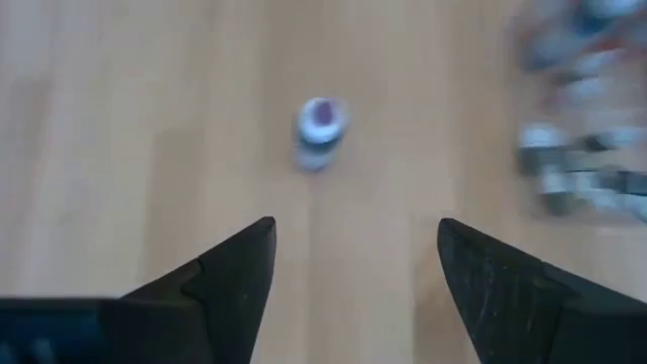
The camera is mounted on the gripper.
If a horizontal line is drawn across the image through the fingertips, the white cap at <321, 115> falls above it.
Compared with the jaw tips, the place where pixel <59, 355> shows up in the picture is lower.
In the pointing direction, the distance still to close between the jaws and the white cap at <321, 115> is 0.12 m.
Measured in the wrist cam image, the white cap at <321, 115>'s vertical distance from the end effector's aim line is 0.02 m up.
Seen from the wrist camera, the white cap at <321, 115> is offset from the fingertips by 0.01 m left.
